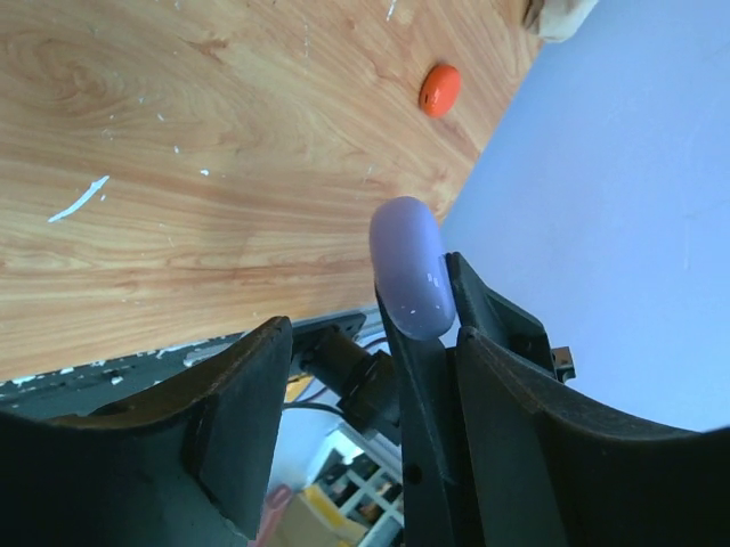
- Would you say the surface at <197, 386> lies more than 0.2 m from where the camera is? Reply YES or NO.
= NO
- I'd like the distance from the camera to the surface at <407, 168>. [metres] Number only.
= 0.49
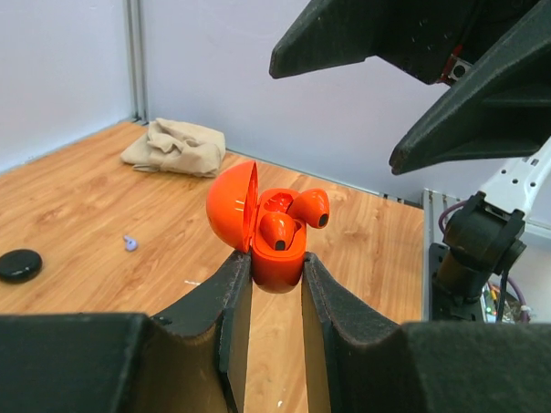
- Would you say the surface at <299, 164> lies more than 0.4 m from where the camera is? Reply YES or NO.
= YES
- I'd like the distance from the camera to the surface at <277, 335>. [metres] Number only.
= 0.42
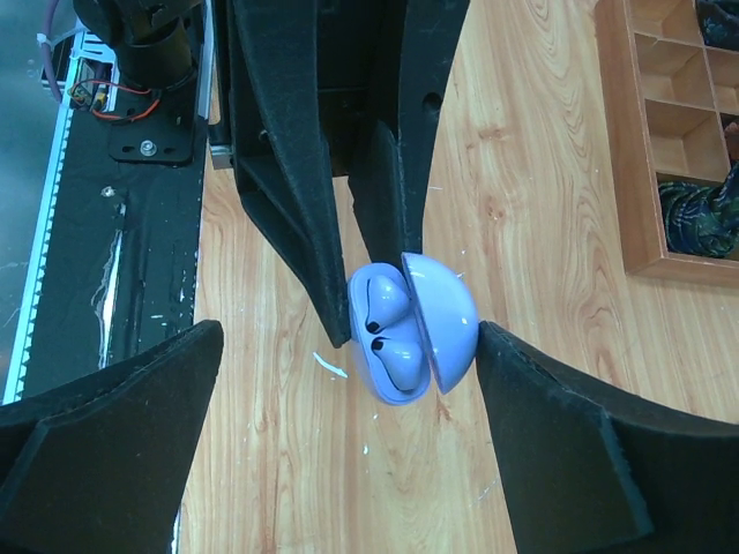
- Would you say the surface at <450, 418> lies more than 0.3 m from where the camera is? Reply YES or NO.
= YES
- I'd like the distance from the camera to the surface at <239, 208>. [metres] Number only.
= 0.40
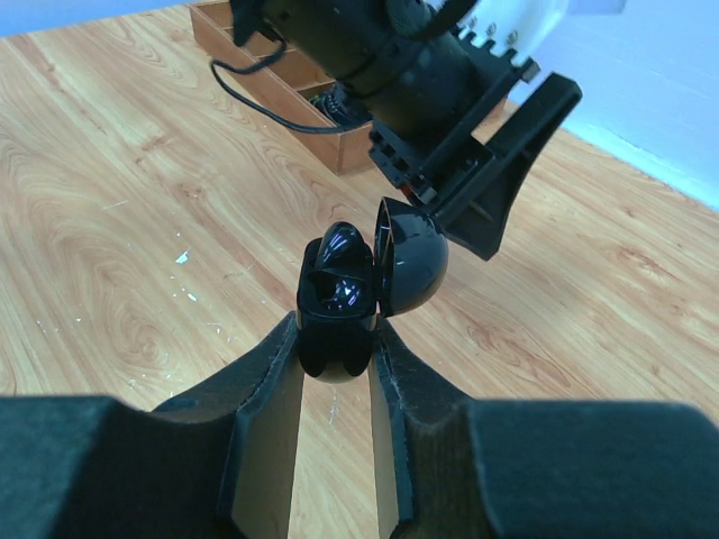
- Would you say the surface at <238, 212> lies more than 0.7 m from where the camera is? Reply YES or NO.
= NO
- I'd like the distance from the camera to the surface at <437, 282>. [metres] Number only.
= 0.11
